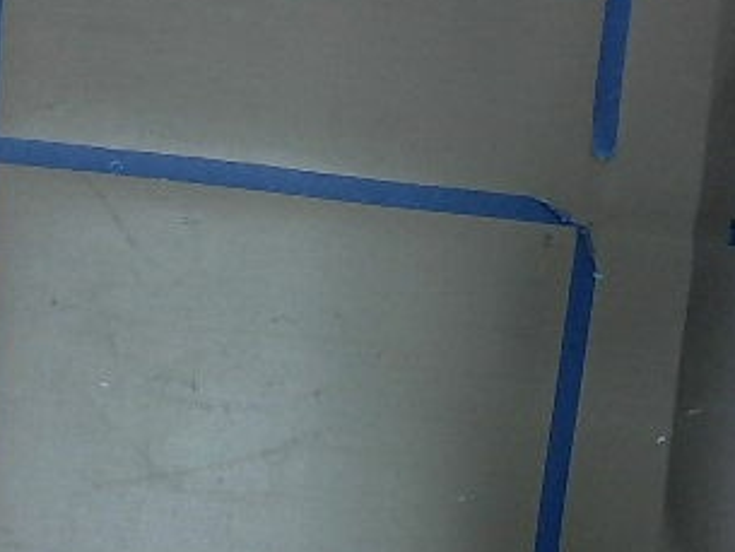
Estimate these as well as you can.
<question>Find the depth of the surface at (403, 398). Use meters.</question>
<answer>0.452m.</answer>
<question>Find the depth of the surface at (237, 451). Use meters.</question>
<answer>0.457m.</answer>
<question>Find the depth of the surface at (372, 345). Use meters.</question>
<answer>0.451m.</answer>
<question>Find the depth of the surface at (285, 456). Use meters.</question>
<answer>0.456m.</answer>
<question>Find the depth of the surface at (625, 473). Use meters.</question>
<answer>0.450m.</answer>
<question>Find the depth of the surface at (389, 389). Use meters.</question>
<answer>0.452m.</answer>
